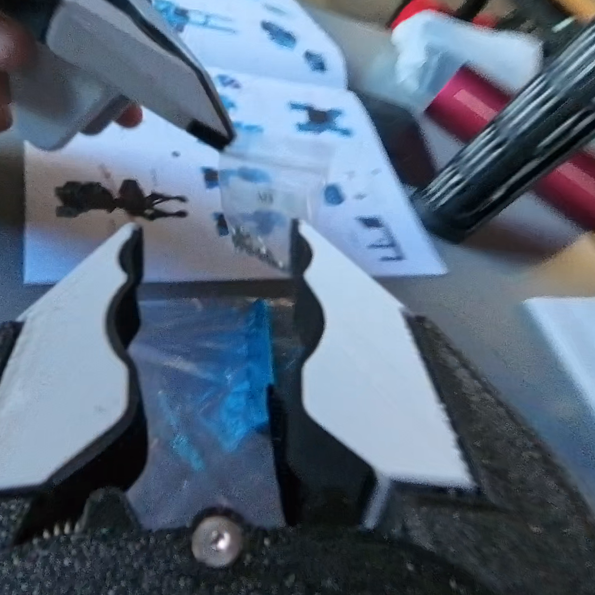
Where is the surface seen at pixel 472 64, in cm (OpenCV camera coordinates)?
(16.0, -22.7, 43.3)

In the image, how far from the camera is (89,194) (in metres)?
0.229

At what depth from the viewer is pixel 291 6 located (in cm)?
47.1

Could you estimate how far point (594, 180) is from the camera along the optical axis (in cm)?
43.8

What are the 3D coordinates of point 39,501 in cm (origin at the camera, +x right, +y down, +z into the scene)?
(-3.7, 2.9, 5.7)

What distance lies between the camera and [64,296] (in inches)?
3.55

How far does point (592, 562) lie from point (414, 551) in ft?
0.077

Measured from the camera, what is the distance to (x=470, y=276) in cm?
35.6

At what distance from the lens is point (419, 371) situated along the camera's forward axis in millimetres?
86

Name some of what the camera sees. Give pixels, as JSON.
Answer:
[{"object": "small clear bag", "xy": [269, 199]}]

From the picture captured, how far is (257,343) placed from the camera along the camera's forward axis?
8.62 inches

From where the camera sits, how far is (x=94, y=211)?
0.742 ft
